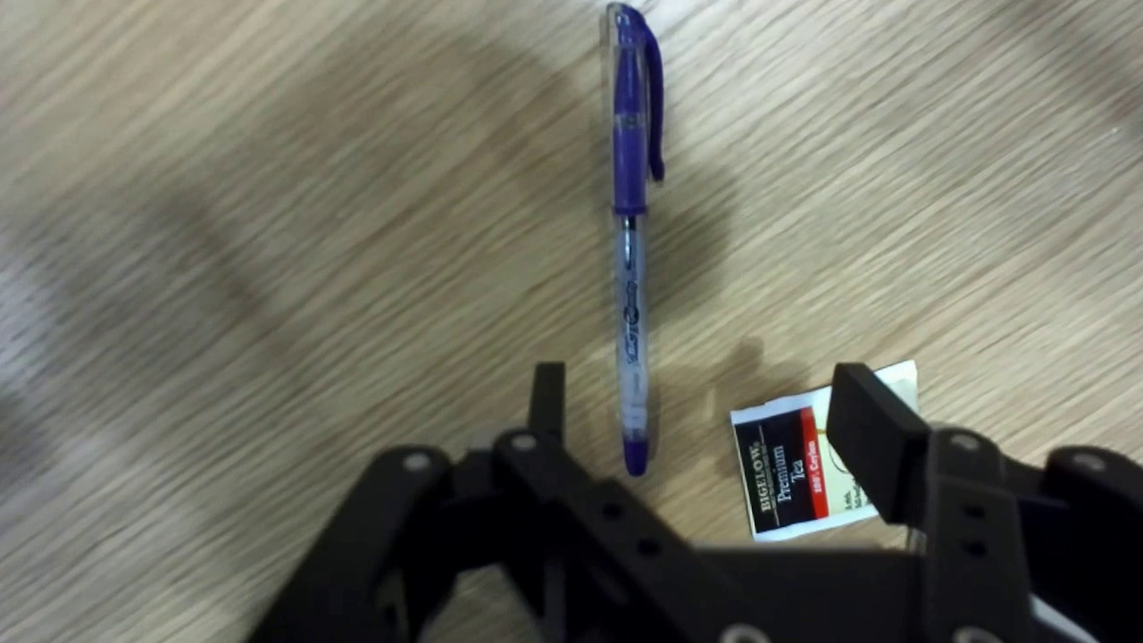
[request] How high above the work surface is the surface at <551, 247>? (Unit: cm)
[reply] ~0.0 cm
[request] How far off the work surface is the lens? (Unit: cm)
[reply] ~18.9 cm
